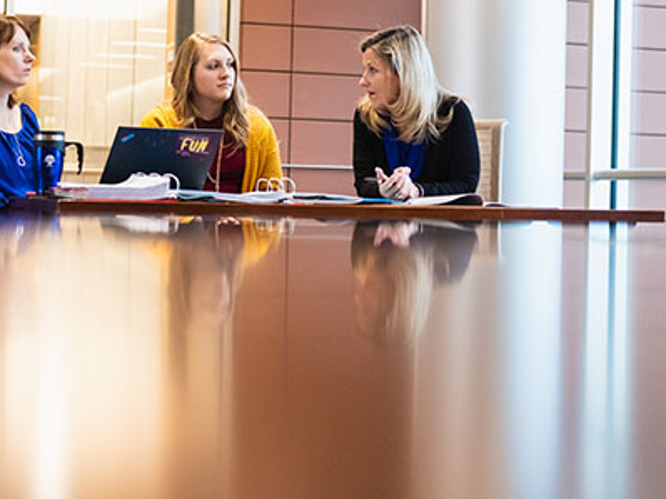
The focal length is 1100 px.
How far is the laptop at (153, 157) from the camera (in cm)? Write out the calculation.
Endpoints: (108, 154), (214, 162)
Physical span ≈ 22.7 cm
Span in pixels = √((214 − 108)² + (162 − 154)²) = 106 px
Depth = focal length × physical span ÷ span in pixels = 1100 × 22.7 ÷ 106 = 235.6 cm
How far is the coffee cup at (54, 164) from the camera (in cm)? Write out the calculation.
Endpoints: (51, 130), (51, 193)
Physical span ≈ 13.5 cm
Span in pixels = 193 − 130 = 63 px
Depth = focal length × physical span ÷ span in pixels = 1100 × 13.5 ÷ 63 = 235.7 cm
